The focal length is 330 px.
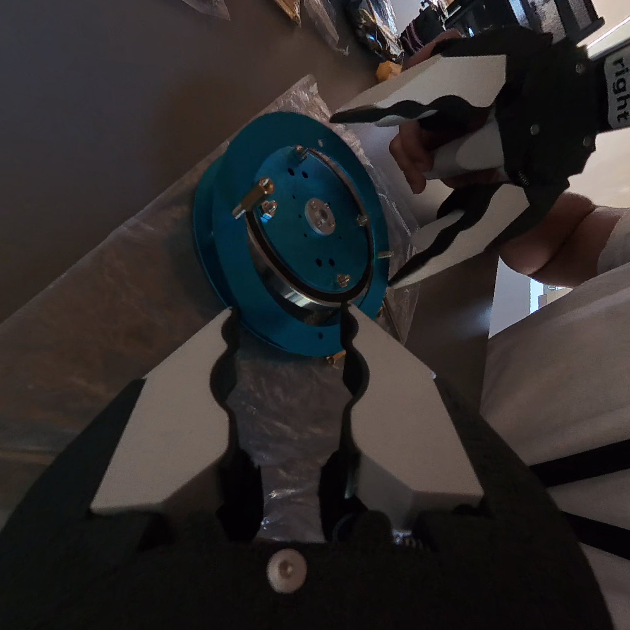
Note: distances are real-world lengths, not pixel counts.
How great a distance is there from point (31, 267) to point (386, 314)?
201mm

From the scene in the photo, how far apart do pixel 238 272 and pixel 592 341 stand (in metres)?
0.29

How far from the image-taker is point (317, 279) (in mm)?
165

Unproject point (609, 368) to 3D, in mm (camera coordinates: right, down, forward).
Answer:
(213, 41, 256)

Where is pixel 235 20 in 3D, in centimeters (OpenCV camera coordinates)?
(-5.2, -18.4, 22.3)

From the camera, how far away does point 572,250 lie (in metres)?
0.41

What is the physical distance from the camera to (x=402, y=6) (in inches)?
18.95

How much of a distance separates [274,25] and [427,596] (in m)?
0.32

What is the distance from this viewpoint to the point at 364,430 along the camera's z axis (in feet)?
0.25

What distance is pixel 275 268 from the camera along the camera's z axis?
150mm

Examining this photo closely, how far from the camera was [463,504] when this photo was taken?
0.205 feet

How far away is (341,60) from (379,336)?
30.3 cm

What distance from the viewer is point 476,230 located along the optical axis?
0.714ft

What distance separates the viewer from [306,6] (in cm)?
29.1

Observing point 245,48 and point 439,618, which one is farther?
point 245,48

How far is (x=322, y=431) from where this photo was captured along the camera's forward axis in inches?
6.74

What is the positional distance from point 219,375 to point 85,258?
0.237 ft

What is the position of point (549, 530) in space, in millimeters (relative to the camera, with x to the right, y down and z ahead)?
(41, 39, 59)

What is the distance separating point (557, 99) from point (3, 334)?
0.962 ft
